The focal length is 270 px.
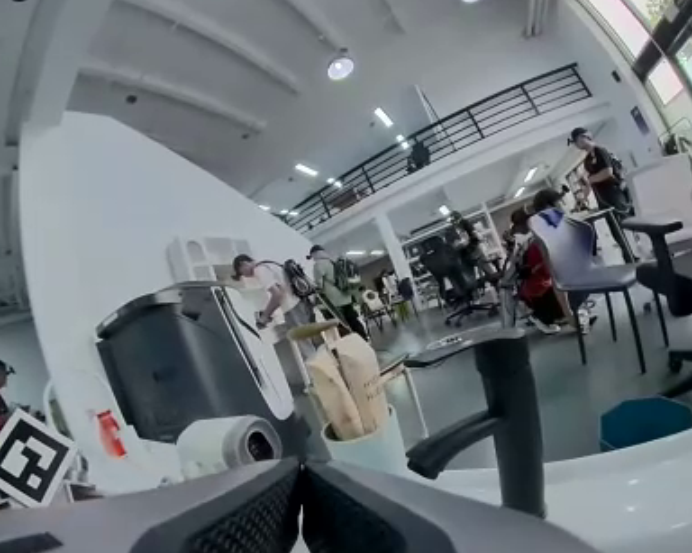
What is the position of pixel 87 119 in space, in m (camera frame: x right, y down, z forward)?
(-2.445, -1.695, 1.837)

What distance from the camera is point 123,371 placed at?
2.917ft

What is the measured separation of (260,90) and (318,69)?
131.4 cm

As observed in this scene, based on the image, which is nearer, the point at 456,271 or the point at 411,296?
the point at 456,271

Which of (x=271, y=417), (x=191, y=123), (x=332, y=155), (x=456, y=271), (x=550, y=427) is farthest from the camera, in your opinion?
(x=332, y=155)

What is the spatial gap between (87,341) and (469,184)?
653.5 cm

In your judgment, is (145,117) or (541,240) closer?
(541,240)

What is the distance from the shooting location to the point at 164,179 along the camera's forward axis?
2494 millimetres

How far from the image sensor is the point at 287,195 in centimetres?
762.1

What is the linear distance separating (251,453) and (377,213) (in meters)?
5.809

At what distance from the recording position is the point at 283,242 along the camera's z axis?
3933 mm

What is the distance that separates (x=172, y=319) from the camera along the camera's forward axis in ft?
2.992

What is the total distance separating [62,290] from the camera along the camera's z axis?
85.9cm

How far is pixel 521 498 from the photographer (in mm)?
161

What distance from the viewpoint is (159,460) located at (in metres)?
0.520

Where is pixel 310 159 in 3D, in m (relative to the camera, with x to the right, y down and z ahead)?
(-0.883, -3.182, 7.144)

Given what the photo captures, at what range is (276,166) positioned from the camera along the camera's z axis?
22.783 feet

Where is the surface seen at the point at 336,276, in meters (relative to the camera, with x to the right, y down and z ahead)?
(-0.123, -0.002, 3.448)

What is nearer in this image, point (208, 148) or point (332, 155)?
point (208, 148)

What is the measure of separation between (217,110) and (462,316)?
5988mm

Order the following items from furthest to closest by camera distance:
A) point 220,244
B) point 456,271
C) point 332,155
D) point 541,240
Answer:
point 332,155, point 456,271, point 220,244, point 541,240

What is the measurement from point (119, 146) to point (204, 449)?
3.202m

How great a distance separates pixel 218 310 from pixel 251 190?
6851 mm
